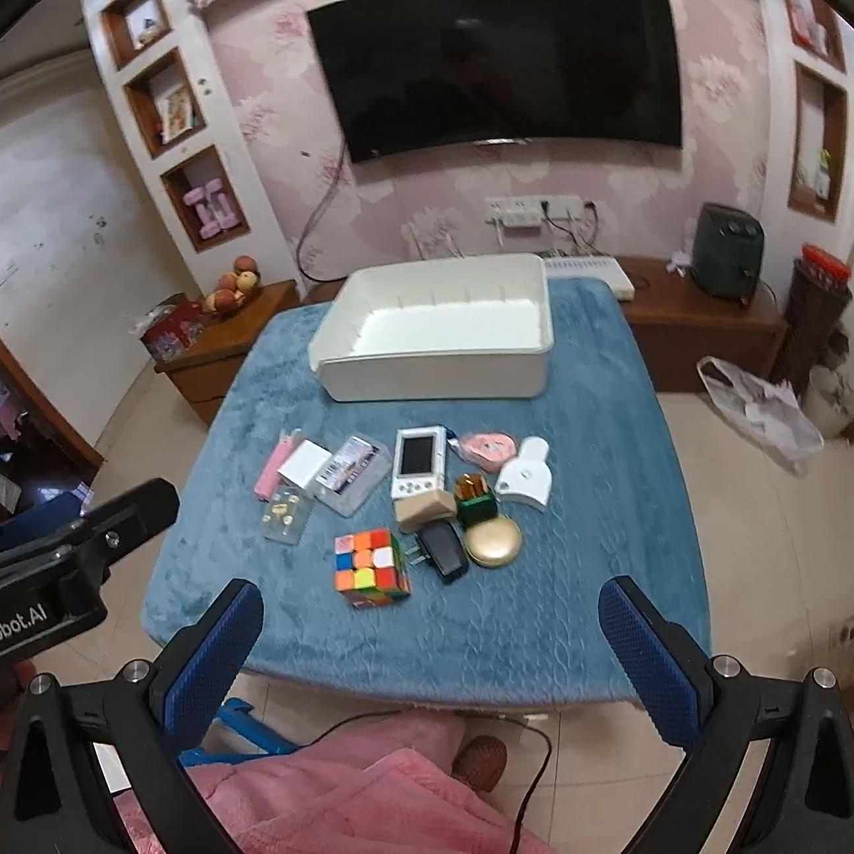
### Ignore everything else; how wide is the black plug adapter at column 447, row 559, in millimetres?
around 38mm

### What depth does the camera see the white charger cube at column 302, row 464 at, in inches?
around 18.1in

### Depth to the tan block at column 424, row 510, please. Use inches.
around 15.2in

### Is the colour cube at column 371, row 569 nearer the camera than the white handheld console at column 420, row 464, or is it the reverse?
the colour cube

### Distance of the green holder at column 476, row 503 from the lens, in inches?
around 15.1in

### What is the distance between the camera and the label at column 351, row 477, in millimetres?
around 430mm

